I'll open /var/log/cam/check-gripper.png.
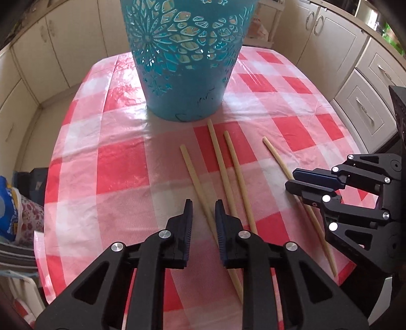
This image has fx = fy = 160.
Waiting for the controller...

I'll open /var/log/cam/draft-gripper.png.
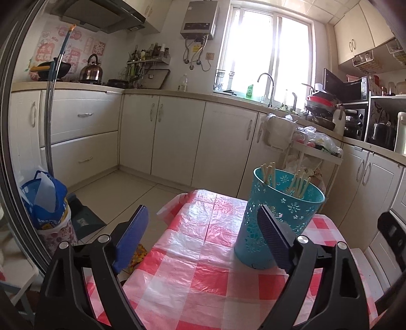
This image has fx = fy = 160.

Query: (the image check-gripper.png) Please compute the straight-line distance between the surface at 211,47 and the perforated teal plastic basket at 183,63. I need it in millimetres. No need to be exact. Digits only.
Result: 26
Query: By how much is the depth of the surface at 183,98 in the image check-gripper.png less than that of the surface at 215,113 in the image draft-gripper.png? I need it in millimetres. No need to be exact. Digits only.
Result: 908
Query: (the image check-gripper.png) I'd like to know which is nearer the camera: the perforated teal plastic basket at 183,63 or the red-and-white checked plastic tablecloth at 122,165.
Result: perforated teal plastic basket
